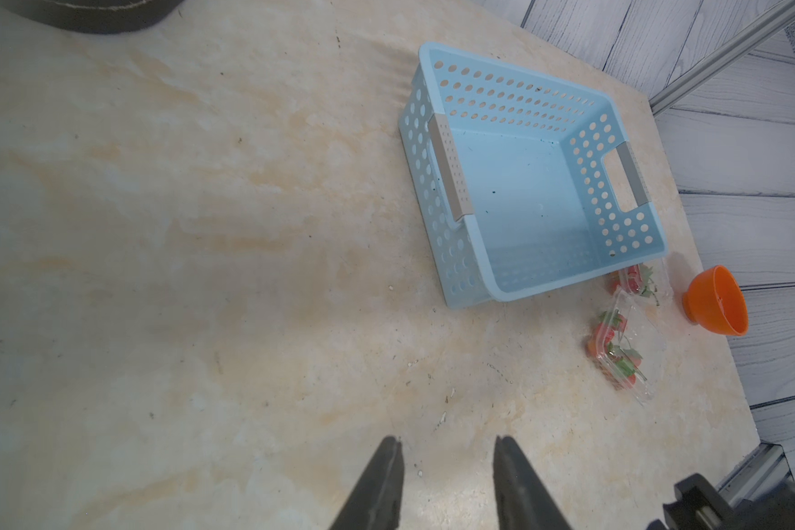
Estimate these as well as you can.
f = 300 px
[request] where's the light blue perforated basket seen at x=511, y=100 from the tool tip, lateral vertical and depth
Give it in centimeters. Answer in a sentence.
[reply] The move that takes the tool tip to the light blue perforated basket, in its own frame, is 8.6 cm right, 9.1 cm up and 32.1 cm forward.
